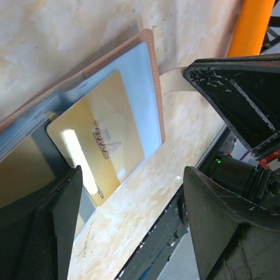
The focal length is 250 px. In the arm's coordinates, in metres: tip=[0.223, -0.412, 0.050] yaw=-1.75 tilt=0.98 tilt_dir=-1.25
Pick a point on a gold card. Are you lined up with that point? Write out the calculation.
Gold card: at (104, 131)
Going straight down, the gripper lands at: (98, 158)
Gap right in the image ~ 0.006 m
Gap up in the image ~ 0.018 m
Image right, in the arm's axes = (cos(yaw), sin(yaw)) = (cos(-1.75), sin(-1.75)) = (-0.178, -0.984)
Image up, in the arm's axes = (-sin(yaw), cos(yaw)) = (0.984, -0.178)
Move = gap right * image right + gap up * image up = 0.006 * (-0.178, -0.984) + 0.018 * (0.984, -0.178) = (0.017, -0.009) m
Target = tip + move = (0.223, -0.412) + (0.017, -0.009) = (0.240, -0.421) m
Distance to move = sqrt(0.017**2 + (-0.009)**2) = 0.019 m
Lined up (within 0.02 m)? 0.019 < 0.02, so yes
